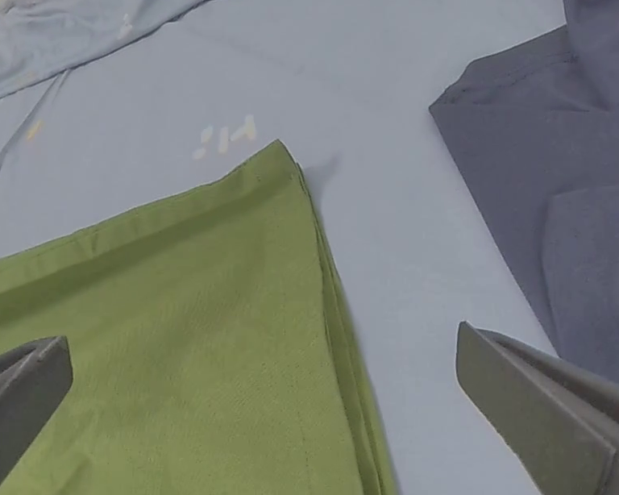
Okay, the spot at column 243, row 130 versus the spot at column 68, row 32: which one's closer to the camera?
The spot at column 243, row 130.
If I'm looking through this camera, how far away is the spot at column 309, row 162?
About 0.249 m.
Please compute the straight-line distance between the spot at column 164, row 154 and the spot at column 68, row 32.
About 0.363 m.
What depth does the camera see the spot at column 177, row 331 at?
About 0.218 m.
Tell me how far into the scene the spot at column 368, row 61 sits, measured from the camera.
About 0.270 m.
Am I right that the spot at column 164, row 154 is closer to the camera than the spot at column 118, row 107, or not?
Yes.
